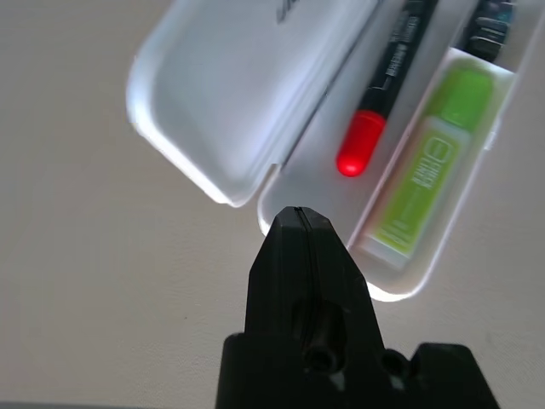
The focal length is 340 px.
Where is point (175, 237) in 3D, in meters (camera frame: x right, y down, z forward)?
(-0.050, 0.017, 0.177)

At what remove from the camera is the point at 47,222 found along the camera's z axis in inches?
7.26

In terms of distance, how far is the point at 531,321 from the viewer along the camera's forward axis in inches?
6.02

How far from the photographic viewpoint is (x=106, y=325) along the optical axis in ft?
0.549

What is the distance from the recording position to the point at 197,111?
12.4cm

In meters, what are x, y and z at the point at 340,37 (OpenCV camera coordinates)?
(0.038, -0.094, 0.188)

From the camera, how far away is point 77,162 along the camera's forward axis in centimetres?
19.3

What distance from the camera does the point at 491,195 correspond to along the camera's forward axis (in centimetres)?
17.1

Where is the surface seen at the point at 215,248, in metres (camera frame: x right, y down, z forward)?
(-0.029, 0.022, 0.174)

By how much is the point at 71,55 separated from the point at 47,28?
30mm

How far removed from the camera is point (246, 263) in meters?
0.171

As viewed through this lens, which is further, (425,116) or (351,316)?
(425,116)

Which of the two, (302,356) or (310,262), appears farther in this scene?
(310,262)

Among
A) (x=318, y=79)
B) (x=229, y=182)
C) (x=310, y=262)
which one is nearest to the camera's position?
(x=310, y=262)

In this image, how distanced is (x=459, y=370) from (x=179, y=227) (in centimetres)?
14.5

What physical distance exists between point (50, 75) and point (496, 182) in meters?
0.266

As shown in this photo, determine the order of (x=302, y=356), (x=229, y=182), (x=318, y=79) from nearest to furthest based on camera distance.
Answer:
(x=302, y=356)
(x=229, y=182)
(x=318, y=79)

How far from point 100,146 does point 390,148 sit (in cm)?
16.2

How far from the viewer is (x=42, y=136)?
19.9 centimetres

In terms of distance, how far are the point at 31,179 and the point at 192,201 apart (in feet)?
0.314

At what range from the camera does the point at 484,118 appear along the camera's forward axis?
17.1 centimetres

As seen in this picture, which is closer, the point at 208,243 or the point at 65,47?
the point at 208,243

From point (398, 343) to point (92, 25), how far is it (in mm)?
260
